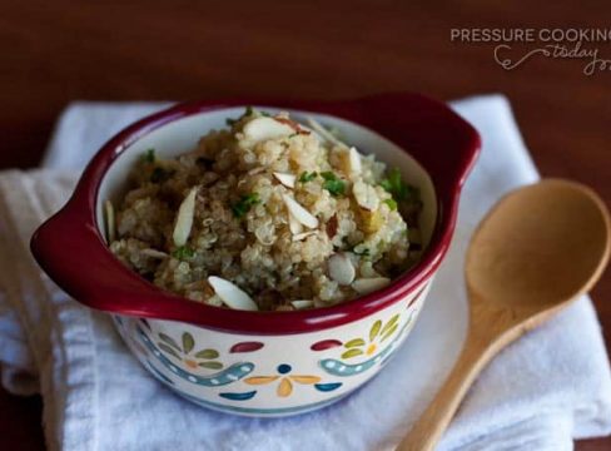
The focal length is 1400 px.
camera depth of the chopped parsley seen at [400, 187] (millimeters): 538
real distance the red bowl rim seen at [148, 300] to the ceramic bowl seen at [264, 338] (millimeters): 41
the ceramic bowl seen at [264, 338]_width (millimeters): 137
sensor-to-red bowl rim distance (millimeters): 465
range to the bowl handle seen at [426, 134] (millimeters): 552
